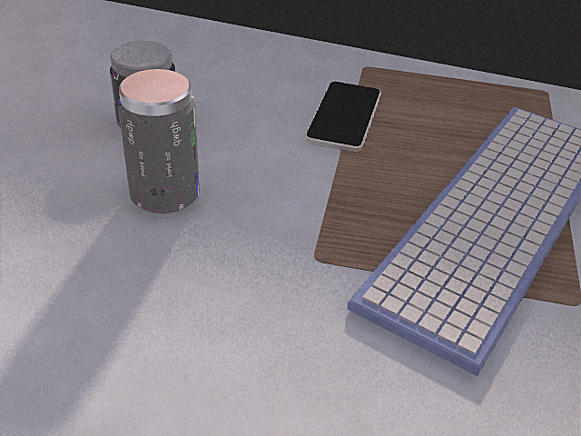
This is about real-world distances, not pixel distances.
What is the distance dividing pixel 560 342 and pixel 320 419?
238 mm

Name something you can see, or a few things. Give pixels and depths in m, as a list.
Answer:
- jar (159,140): 0.680 m

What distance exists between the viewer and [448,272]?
0.670m

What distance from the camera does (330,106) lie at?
912 millimetres

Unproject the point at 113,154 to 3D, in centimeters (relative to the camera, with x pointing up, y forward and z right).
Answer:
(7.5, 82.5, -20.9)

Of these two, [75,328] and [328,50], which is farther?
[328,50]

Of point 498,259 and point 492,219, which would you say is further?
point 492,219

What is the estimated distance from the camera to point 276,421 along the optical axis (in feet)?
1.831

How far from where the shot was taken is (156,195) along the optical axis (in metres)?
0.724

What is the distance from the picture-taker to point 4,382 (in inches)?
22.61

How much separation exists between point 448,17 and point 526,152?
55.1 centimetres

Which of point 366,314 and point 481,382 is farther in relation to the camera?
point 366,314

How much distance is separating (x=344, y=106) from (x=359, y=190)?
16.7 cm

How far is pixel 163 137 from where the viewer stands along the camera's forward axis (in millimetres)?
679

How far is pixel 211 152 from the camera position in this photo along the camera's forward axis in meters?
0.838

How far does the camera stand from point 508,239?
28.03 inches

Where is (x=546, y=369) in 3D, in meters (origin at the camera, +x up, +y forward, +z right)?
(-0.132, 0.610, 0.224)

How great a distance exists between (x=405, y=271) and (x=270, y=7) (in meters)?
0.885
